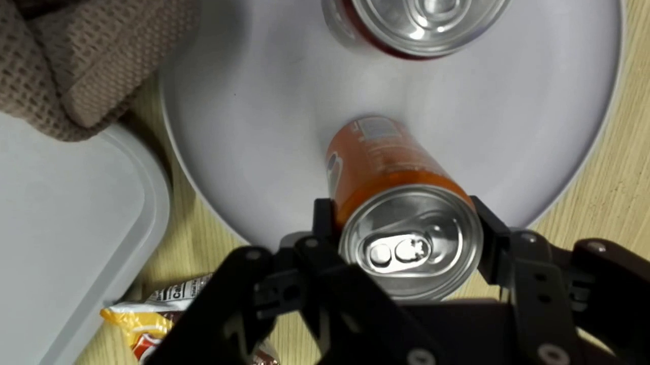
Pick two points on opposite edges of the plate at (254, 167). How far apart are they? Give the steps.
True size ≈ 26.4 cm
Edge pixels: (165, 124), (603, 124)
Size in pixels = 603 − 165 = 438 px
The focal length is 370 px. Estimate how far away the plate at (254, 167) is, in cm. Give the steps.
Depth = focal length × true size / size in pixels = 370 × 26.4 / 438 = 22.3 cm
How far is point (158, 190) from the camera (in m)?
0.222
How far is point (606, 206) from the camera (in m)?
0.270
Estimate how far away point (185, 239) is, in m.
0.254
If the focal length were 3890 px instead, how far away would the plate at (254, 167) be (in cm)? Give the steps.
Depth = focal length × true size / size in pixels = 3890 × 26.4 / 438 = 234.5 cm
